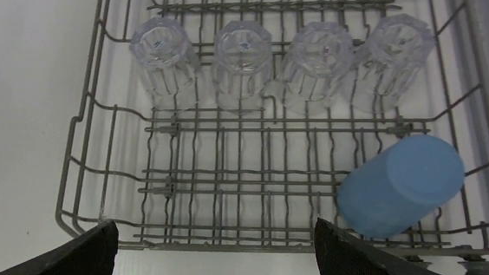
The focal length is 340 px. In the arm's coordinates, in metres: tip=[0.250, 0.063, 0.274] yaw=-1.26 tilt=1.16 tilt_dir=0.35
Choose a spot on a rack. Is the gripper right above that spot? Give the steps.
Rack: pixel (205, 178)
Where the gripper would land: (233, 261)
Gap right in the image ~ -0.033 m
Gap up in the image ~ 0.102 m
Image right, in the arm's axes = (cos(yaw), sin(yaw)) = (cos(-1.26), sin(-1.26)) = (0.306, -0.952)
Image up, in the arm's axes = (-sin(yaw), cos(yaw)) = (0.952, 0.306)
Move = gap right * image right + gap up * image up = -0.033 * (0.306, -0.952) + 0.102 * (0.952, 0.306) = (0.087, 0.063) m
Goal = tip + move = (0.250, 0.063) + (0.087, 0.063) = (0.337, 0.126) m
Length of the move = sqrt(0.087**2 + 0.063**2) = 0.107 m
Lined up (within 0.02 m)? 0.107 >= 0.02, so no
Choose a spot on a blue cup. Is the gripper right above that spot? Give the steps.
Blue cup: pixel (416, 174)
Where the gripper would land: (233, 261)
Gap right in the image ~ 0.153 m
Gap up in the image ~ 0.059 m
Image right, in the arm's axes = (cos(yaw), sin(yaw)) = (cos(-1.26), sin(-1.26)) = (0.306, -0.952)
Image up, in the arm's axes = (-sin(yaw), cos(yaw)) = (0.952, 0.306)
Move = gap right * image right + gap up * image up = 0.153 * (0.306, -0.952) + 0.059 * (0.952, 0.306) = (0.103, -0.128) m
Goal = tip + move = (0.250, 0.063) + (0.103, -0.128) = (0.353, -0.065) m
Length of the move = sqrt(0.103**2 + (-0.128)**2) = 0.164 m
Lined up (within 0.02 m)? 0.164 >= 0.02, so no
